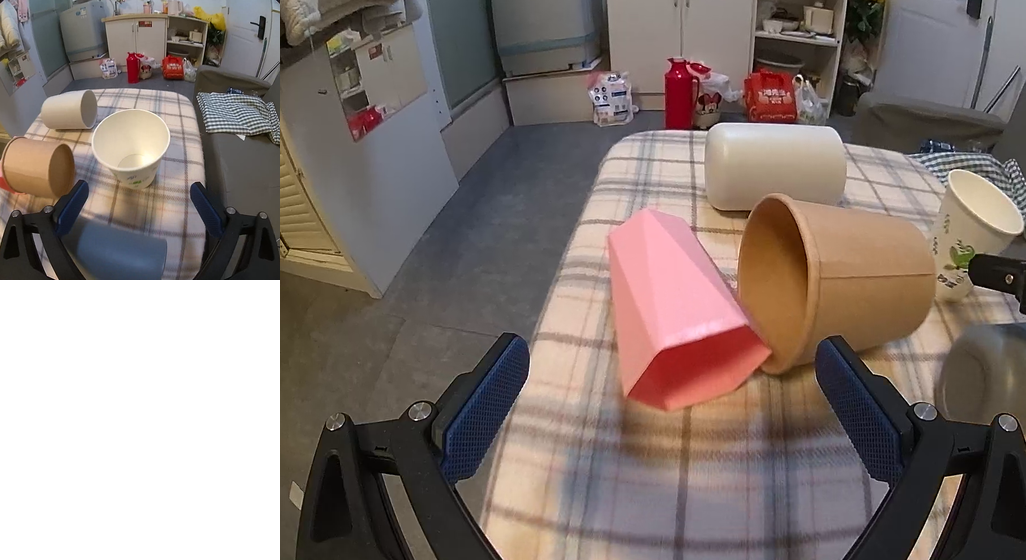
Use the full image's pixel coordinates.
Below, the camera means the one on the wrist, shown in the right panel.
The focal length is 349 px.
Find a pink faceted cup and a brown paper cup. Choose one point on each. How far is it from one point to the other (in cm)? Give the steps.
Pink faceted cup: pixel (678, 321), depth: about 13.2 cm
Brown paper cup: pixel (837, 281), depth: about 12.8 cm
Difference in the image plane: about 6.6 cm
Depth difference = 13.2 - 12.8 = 0.4 cm
Straight-line distance = sqrt(difference in the image plane^2 + depth difference^2) = sqrt(6.6^2 + 0.4^2) = 6.6 cm
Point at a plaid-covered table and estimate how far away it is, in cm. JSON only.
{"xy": [662, 503], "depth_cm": 12.5}
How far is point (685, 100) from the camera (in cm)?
140.2
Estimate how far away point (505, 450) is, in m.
0.139
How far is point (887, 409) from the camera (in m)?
0.064
